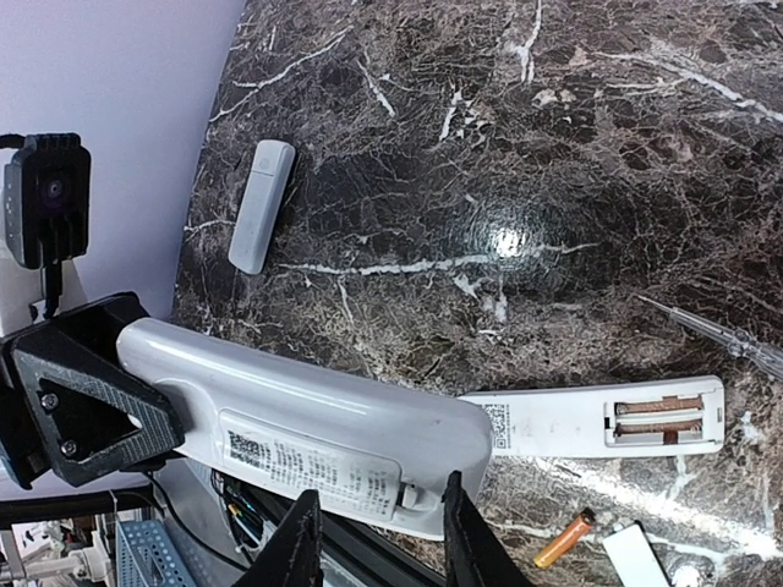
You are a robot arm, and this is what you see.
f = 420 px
Q: Hooking the orange battery at (582, 525) and towing it leftward across the picture would take it which way, away from the centre or toward the centre?
A) toward the centre
B) away from the centre
A: A)
Q: From the camera's view, a person staring at the remote hears 'look at the orange battery at (582, 525)'. Which way do they turn, left or right?
A) right
B) left
A: A)
Q: For a loop over y counting up from 0 in top-left-origin pixel coordinates, which is reached first, the orange battery at (582, 525) or the remote?
A) the remote
B) the orange battery
A: A)
Q: When listing objects in order starting from the image's left edge, does the remote come after or before the gripper?
A) before
B) after
A: A)
